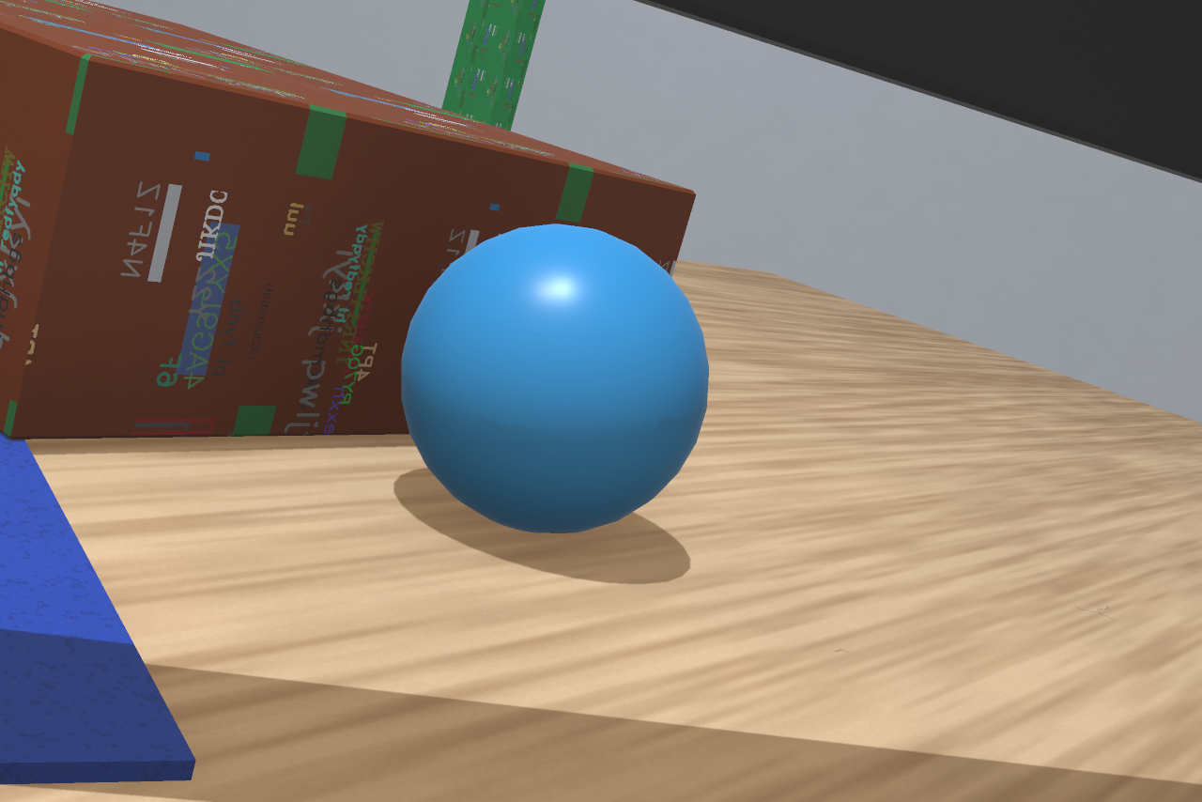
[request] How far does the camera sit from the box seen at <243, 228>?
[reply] Roughly 0.253 meters
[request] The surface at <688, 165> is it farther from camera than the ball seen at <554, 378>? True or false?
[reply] True
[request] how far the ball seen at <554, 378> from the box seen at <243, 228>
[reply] Roughly 0.062 meters
